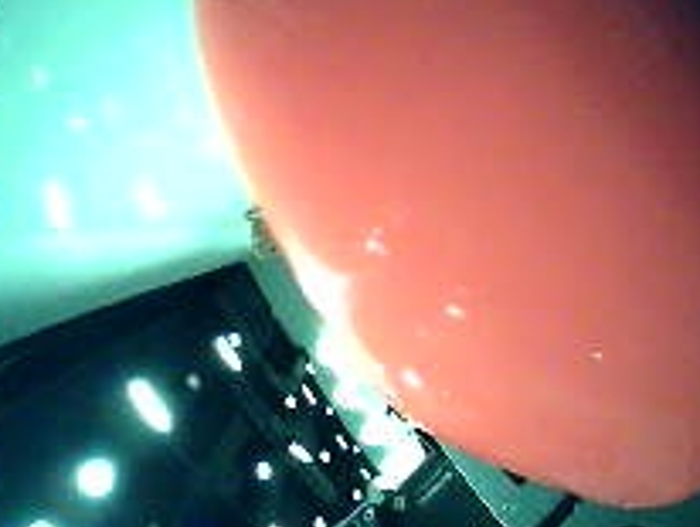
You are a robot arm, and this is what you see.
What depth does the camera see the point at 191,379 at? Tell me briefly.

The camera is 3.0 meters from the point at 191,379.

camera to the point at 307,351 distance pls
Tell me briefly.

6.0 meters from the camera.

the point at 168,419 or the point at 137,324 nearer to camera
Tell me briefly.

Looks like the point at 168,419.

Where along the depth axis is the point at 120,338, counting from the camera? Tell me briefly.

It's about 2.4 meters away.

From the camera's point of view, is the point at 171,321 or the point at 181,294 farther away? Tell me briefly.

My answer is the point at 181,294.

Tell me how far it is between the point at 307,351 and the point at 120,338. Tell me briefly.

Around 4.3 meters.

